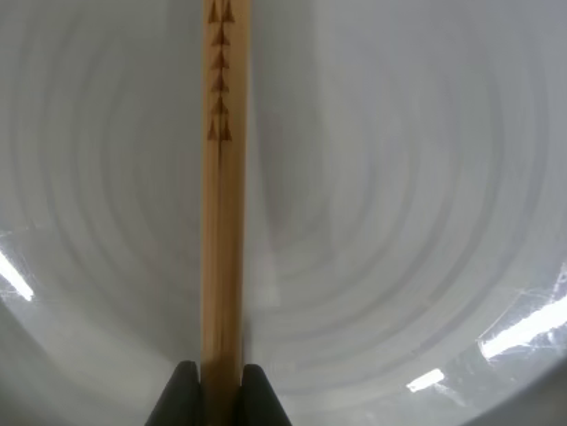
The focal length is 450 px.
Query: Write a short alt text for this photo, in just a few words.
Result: Patterned wooden stick above a ringed, shiny surface
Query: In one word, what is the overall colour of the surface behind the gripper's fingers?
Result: Grey
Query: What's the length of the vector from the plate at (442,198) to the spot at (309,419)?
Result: 60 millimeters
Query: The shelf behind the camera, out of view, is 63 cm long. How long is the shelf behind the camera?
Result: The shelf is 63 cm long.
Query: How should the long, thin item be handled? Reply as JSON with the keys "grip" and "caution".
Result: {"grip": "hold it gently between both fingers", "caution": "avoid bending or snapping it"}
